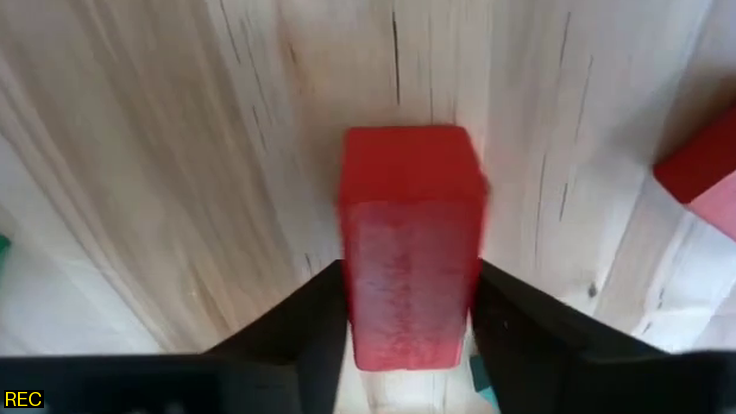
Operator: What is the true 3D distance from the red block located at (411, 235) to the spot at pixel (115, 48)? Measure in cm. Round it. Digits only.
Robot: 8
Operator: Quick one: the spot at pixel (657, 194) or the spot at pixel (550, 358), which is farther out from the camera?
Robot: spot at pixel (657, 194)
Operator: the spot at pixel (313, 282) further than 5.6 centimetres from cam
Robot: Yes
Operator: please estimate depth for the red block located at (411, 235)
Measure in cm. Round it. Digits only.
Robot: 8
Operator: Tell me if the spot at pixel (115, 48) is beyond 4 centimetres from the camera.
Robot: Yes
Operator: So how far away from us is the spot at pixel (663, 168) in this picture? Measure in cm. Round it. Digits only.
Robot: 10
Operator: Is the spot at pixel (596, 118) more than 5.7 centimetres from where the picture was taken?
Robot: Yes
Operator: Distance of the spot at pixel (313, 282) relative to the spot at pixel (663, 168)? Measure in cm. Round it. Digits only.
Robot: 10
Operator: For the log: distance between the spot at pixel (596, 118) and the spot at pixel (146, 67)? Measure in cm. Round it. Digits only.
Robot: 11
